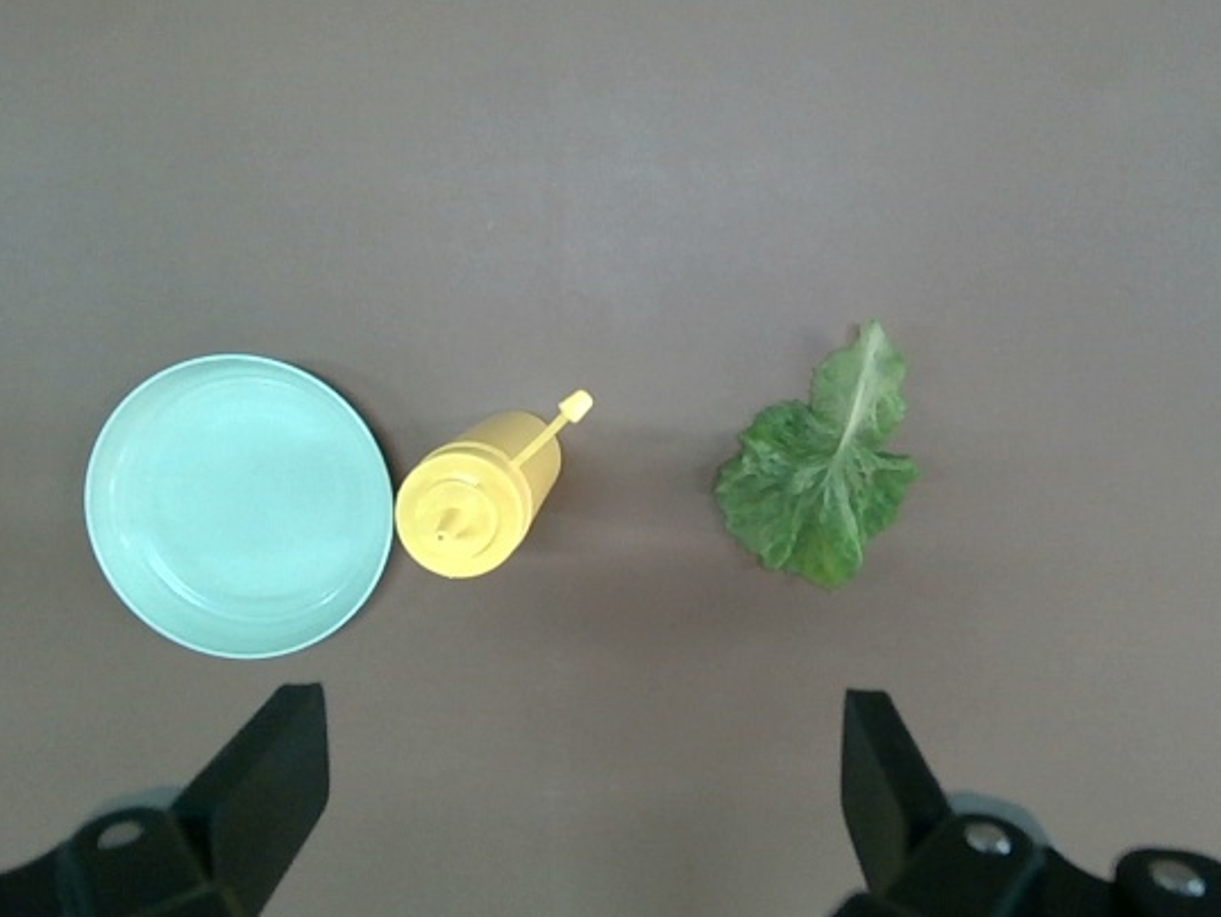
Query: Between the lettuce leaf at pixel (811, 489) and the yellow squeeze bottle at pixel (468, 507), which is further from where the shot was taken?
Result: the lettuce leaf
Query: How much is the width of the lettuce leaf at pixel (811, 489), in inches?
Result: 5.6 in
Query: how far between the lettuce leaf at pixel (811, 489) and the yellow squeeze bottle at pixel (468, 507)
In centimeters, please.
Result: 24.8 cm
